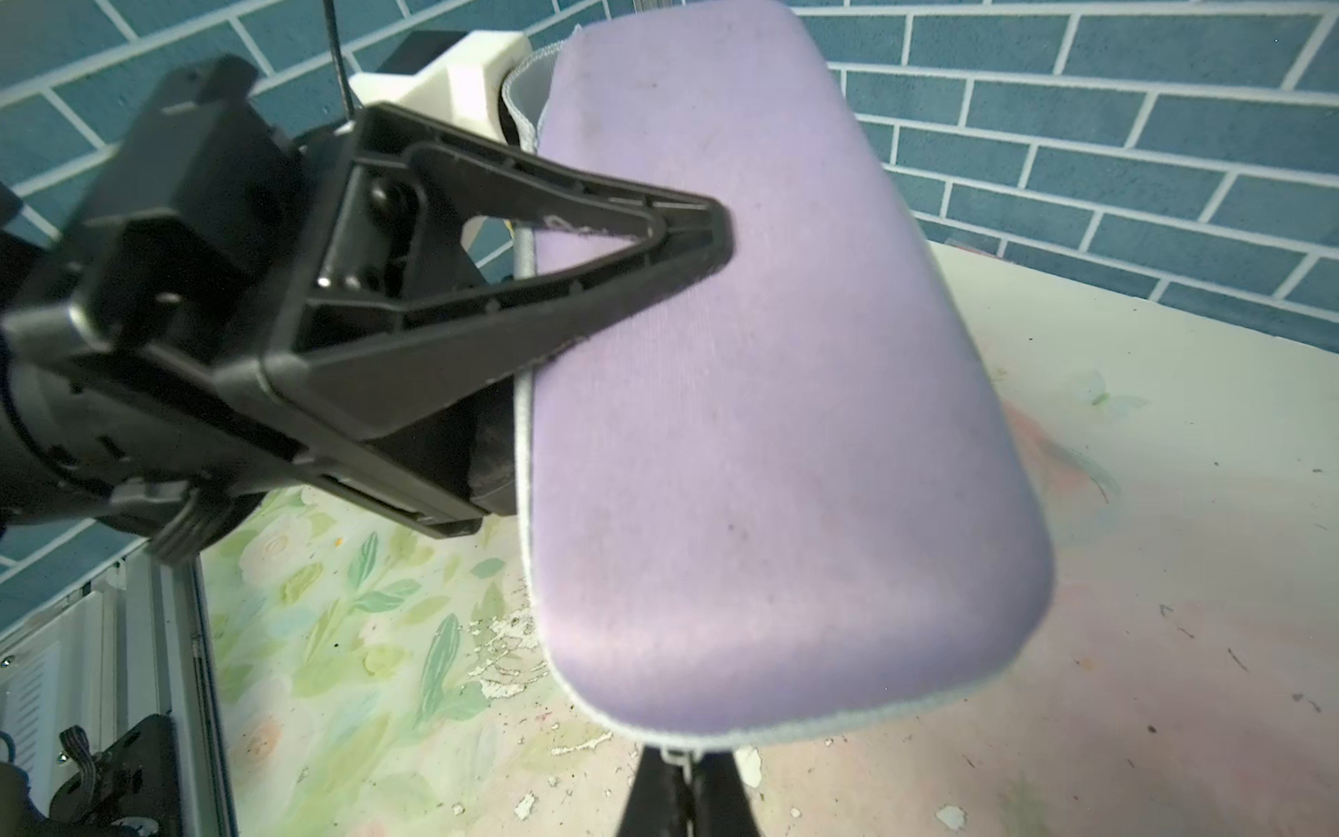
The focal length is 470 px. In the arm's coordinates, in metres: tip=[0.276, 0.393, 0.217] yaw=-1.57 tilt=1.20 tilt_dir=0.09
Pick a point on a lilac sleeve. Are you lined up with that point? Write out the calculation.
Lilac sleeve: at (761, 406)
Going straight down, the gripper lands at: (758, 815)
Gap right in the image ≈ 0.024 m
Gap up in the image ≈ 0.030 m
Image right, in the arm's axes = (cos(yaw), sin(yaw)) = (cos(-1.57), sin(-1.57)) = (0.001, -1.000)
Image up, in the arm's axes = (-sin(yaw), cos(yaw)) = (1.000, 0.001)
Move = gap right · image right + gap up · image up = 0.024 · (0.001, -1.000) + 0.030 · (1.000, 0.001) = (0.030, -0.024) m
New position = tip + move = (0.276, 0.393) + (0.030, -0.024) = (0.306, 0.369) m
Length of the move = √(0.030² + (-0.024)²) = 0.038 m
Lined up (within 0.02 m)? 0.038 ≥ 0.02, so no
